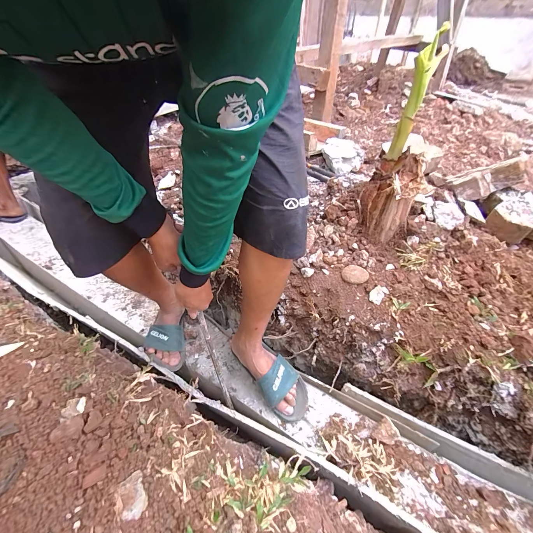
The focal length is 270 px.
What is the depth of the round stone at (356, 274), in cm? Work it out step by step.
Edge pixels: (341, 274), (369, 274)
Physical size ≈ 6.9 cm
Apparent size = 369 − 341 = 28 px
Distance from the camera = focal length × physical size ÷ apparent size = 270 × 6.9 ÷ 28 = 66.5 cm
